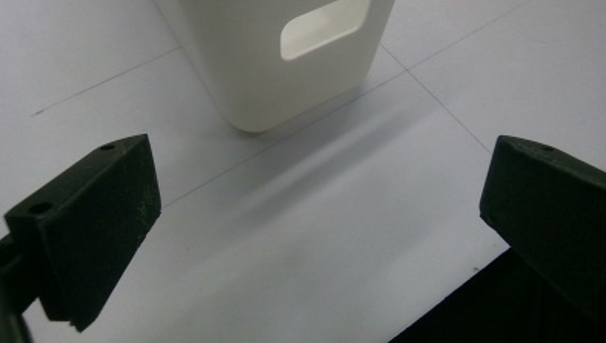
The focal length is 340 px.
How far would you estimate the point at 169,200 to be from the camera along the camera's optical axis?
6.51 inches

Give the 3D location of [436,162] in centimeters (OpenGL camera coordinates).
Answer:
(7.0, 0.5, -17.6)

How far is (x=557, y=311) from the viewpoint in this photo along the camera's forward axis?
0.142 m

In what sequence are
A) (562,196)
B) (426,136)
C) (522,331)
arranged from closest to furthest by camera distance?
1. (562,196)
2. (522,331)
3. (426,136)

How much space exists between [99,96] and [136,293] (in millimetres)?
117

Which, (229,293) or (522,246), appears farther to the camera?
(229,293)

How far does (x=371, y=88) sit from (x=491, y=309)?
0.127m

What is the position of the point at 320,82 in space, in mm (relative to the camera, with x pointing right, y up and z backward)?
(8, 43, -161)

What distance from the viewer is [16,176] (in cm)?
17.0

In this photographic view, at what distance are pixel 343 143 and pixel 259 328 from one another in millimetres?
99

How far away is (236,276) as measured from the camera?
150mm

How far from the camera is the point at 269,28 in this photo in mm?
113

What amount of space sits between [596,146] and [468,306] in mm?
117

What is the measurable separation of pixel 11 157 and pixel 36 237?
0.166 metres

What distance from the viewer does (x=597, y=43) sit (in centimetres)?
21.1

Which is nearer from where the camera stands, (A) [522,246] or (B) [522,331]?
(A) [522,246]

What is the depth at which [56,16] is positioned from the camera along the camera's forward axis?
0.723ft

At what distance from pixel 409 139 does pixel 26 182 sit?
202 millimetres

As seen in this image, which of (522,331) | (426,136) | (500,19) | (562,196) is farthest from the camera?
(500,19)

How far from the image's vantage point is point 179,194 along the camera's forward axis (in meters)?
0.167

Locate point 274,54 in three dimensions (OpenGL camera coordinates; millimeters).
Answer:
(-11, 44, -127)

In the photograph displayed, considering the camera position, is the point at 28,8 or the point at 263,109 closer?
the point at 263,109

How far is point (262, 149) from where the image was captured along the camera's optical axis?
0.178 metres
